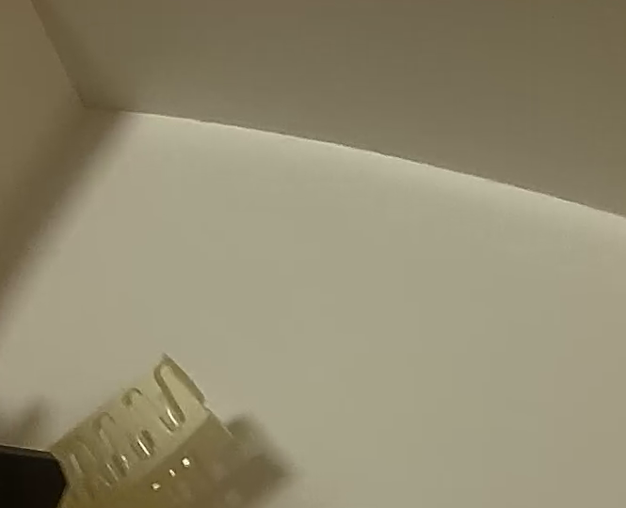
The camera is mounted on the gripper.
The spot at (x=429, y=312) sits 24.4 cm from the camera.
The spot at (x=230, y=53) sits 27.1 cm from the camera.
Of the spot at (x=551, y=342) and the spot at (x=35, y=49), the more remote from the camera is the spot at (x=35, y=49).
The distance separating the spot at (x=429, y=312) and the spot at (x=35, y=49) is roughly 20.8 cm.
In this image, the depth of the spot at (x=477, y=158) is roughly 26.5 cm.
